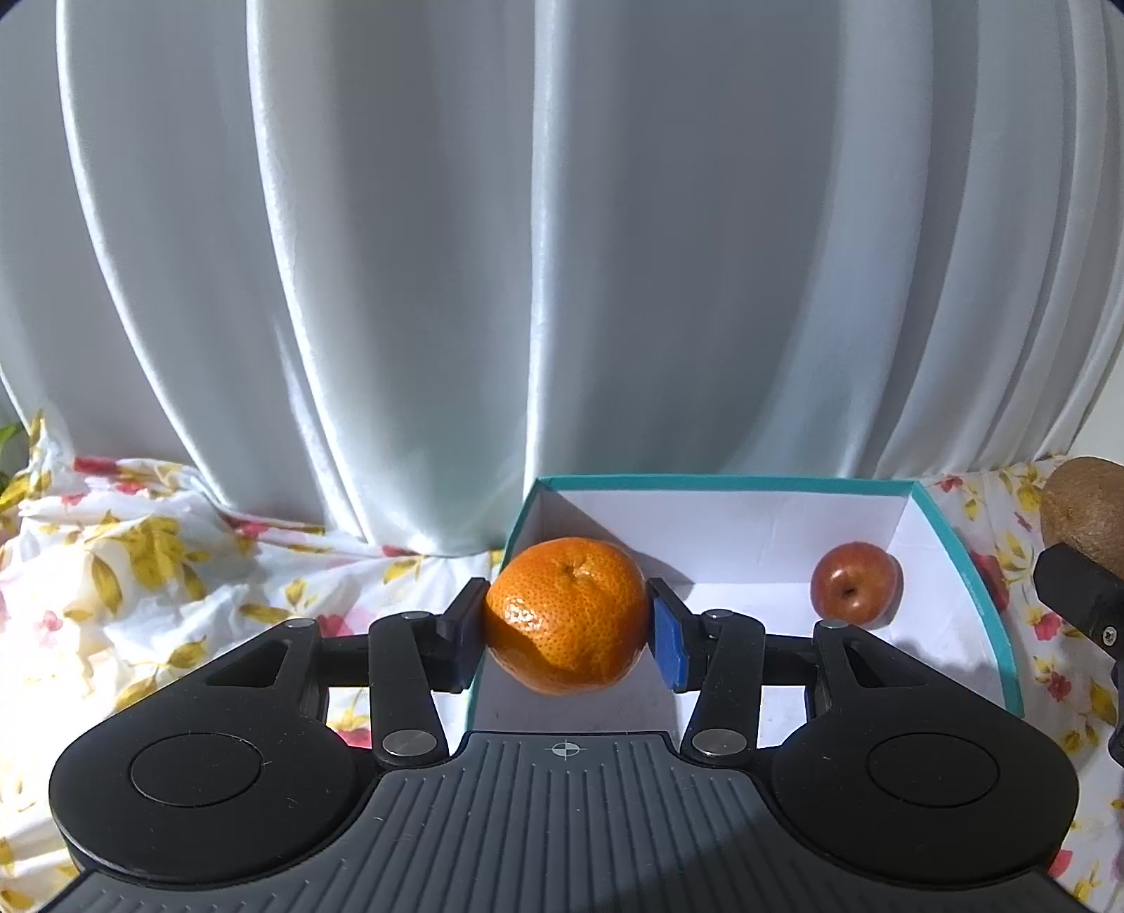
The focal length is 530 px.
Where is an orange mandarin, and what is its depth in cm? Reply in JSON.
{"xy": [566, 615], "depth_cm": 11.4}
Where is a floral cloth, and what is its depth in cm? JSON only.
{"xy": [141, 562], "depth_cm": 31.2}
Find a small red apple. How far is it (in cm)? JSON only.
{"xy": [855, 580], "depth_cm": 32.4}
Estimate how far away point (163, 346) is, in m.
0.304
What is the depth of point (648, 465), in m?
0.422
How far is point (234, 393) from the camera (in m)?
0.355
